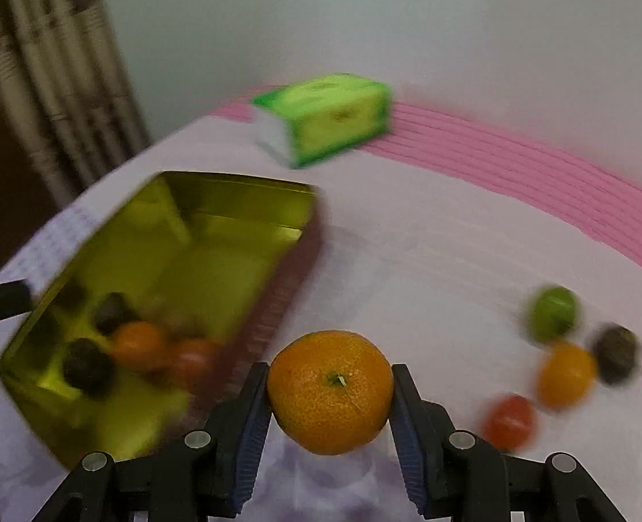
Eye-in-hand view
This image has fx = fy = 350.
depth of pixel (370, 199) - 12.3 inches
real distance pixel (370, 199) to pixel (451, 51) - 9.8 inches
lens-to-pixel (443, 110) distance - 17.0 inches
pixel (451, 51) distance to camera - 14.5 inches
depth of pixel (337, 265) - 10.3 inches
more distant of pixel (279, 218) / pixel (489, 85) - pixel (489, 85)
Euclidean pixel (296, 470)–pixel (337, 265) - 5.8 inches
